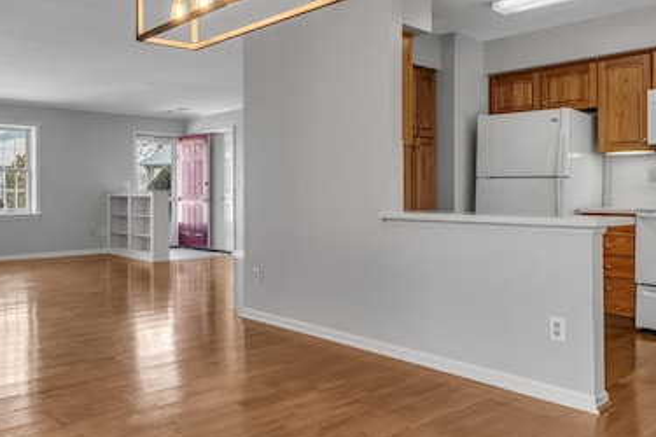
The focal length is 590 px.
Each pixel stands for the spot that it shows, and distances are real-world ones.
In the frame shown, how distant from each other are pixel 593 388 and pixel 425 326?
0.95 metres

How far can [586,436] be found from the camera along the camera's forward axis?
2723mm

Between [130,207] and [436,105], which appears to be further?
[130,207]

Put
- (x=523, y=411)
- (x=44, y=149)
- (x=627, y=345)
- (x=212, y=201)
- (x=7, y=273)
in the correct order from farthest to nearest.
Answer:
(x=212, y=201), (x=44, y=149), (x=7, y=273), (x=627, y=345), (x=523, y=411)

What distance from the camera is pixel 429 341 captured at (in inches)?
144

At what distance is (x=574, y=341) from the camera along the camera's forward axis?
3.10 metres

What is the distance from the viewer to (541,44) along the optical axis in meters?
5.32

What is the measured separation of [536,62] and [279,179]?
2.54 meters

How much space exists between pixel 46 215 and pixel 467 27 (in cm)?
686

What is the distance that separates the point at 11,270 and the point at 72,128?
8.92ft

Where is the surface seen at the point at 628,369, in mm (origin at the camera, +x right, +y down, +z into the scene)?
(1764, 897, 3802)

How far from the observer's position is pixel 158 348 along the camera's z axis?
3.85 metres

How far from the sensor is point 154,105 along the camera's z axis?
29.6 feet

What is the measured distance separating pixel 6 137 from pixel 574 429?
849 centimetres

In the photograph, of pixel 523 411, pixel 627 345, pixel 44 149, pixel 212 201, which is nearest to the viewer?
pixel 523 411

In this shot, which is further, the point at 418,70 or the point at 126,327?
the point at 418,70

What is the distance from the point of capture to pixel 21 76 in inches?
257

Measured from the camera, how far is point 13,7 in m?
4.15

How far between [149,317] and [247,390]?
200 centimetres

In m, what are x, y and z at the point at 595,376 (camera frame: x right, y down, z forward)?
(1.27, 0.76, 3.05)

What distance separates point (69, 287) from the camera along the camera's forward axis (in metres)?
6.14

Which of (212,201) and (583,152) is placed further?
(212,201)

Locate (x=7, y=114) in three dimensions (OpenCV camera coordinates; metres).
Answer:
(-4.82, -1.57, 8.30)
